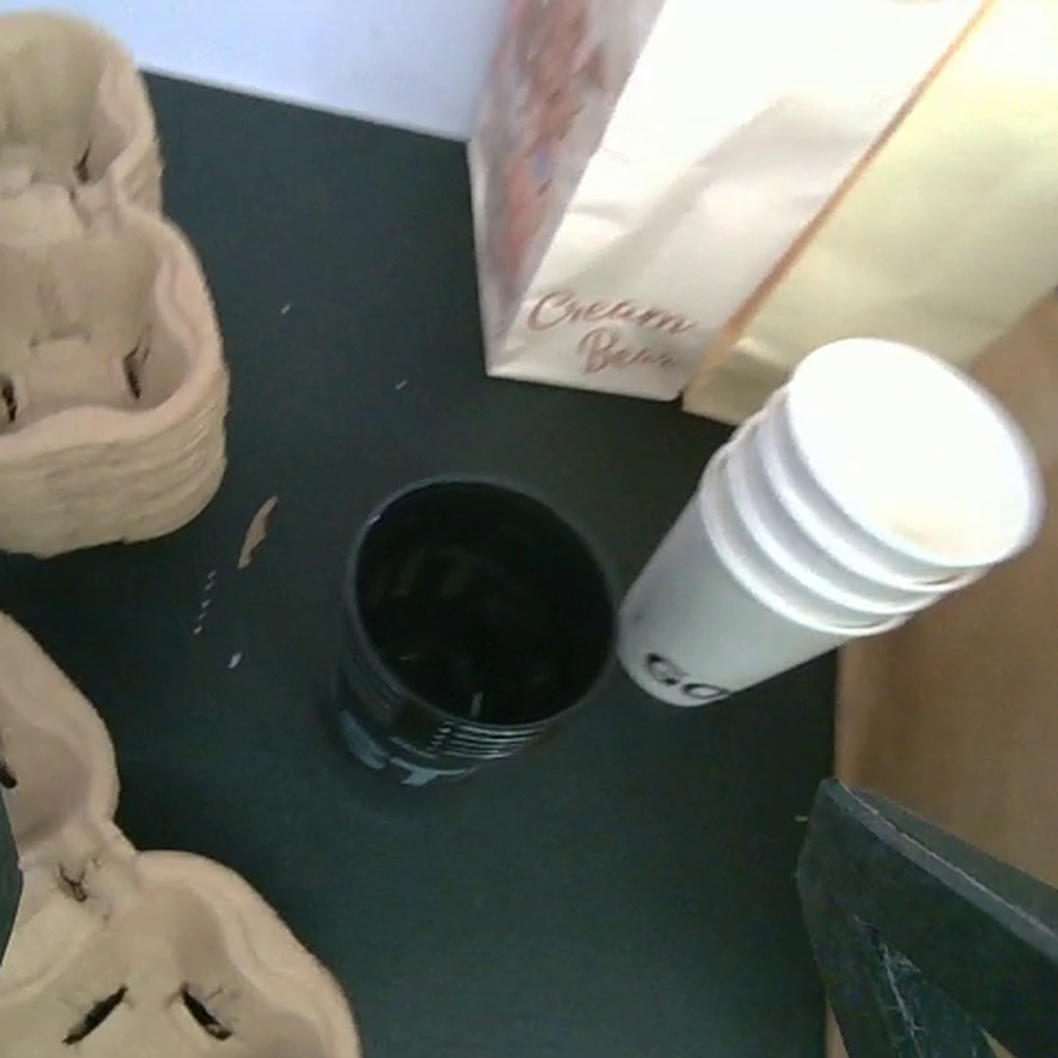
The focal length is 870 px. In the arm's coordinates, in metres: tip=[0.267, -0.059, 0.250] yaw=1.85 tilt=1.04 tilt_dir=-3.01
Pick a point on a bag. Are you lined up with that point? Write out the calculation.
Bag: at (983, 198)
Going straight down, the gripper lands at: (252, 993)
Gap right in the picture ≈ 0.262 m
Gap up in the picture ≈ 0.295 m
Picture right, in the arm's axes = (cos(yaw), sin(yaw)) = (cos(1.85), sin(1.85)) = (-0.276, 0.961)
Picture up, in the arm's axes = (-sin(yaw), cos(yaw)) = (-0.961, -0.276)
Move = gap right × picture right + gap up × picture up = 0.262 × (-0.276, 0.961) + 0.295 × (-0.961, -0.276) = (-0.356, 0.170) m
New position = tip + move = (0.267, -0.059) + (-0.356, 0.170) = (-0.089, 0.111) m
Distance to move = √((-0.356)² + 0.170²) = 0.395 m
Lined up (within 0.02 m)? 0.395 ≥ 0.02, so no
